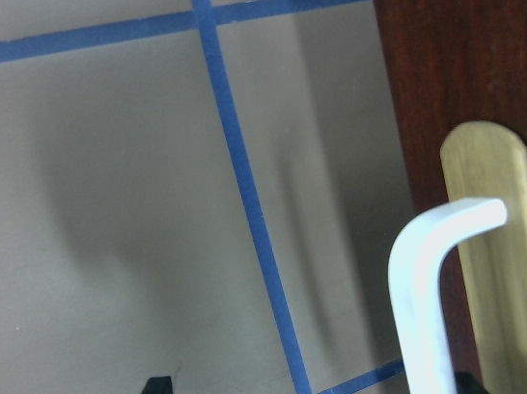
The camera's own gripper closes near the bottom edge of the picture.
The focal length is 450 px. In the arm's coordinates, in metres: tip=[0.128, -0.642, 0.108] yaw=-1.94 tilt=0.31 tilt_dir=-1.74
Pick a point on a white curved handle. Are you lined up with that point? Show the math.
White curved handle: at (421, 246)
Where the gripper would land: (236, 311)
Error right in the picture ≈ 0.023 m
Error up in the picture ≈ 0.052 m
Picture right, in the arm's axes = (cos(yaw), sin(yaw)) = (cos(-1.94), sin(-1.94)) = (-0.361, -0.933)
Picture up, in the arm's axes = (-sin(yaw), cos(yaw)) = (0.933, -0.361)
Move = error right * picture right + error up * picture up = 0.023 * (-0.361, -0.933) + 0.052 * (0.933, -0.361) = (0.040, -0.040) m
New position = tip + move = (0.128, -0.642) + (0.040, -0.040) = (0.168, -0.682) m
Length of the move = sqrt(0.040^2 + (-0.040)^2) = 0.057 m
Lined up (within 0.02 m)? 0.057 >= 0.02, so no
